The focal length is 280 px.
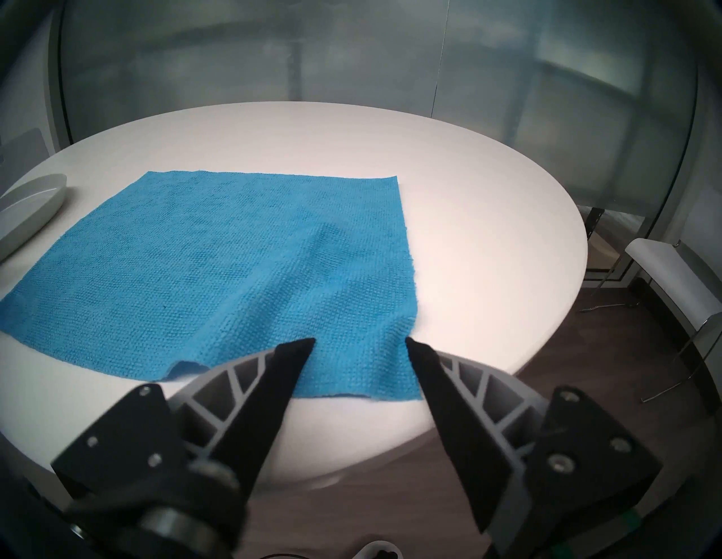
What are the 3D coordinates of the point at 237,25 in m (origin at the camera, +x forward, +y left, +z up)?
(0.680, 0.358, 0.745)

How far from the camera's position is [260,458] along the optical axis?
0.244ft

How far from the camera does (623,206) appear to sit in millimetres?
1066

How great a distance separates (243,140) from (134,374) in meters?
0.376

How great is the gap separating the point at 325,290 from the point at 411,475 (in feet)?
2.621

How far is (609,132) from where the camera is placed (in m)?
0.858

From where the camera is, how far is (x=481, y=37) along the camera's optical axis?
703 millimetres

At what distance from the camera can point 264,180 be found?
0.270m

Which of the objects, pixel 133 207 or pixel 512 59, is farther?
pixel 512 59

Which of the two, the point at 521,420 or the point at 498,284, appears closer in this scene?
the point at 521,420

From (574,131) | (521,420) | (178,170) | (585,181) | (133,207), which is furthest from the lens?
(585,181)

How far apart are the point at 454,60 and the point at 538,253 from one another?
864mm

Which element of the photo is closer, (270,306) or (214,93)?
(270,306)

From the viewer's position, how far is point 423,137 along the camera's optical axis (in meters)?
0.461

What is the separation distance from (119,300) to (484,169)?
15.67 inches

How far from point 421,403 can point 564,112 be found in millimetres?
1201

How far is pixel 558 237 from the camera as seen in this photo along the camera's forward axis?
219 mm

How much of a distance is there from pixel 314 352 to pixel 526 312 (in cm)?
12.1

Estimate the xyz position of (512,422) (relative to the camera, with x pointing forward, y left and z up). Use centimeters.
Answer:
(6.3, -3.9, -3.7)

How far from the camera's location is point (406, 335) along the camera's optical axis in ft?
0.404

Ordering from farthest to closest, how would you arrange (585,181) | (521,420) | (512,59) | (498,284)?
1. (585,181)
2. (512,59)
3. (498,284)
4. (521,420)

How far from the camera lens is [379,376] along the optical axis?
0.105 metres

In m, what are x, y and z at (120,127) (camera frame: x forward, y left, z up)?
(0.496, 0.520, 0.321)
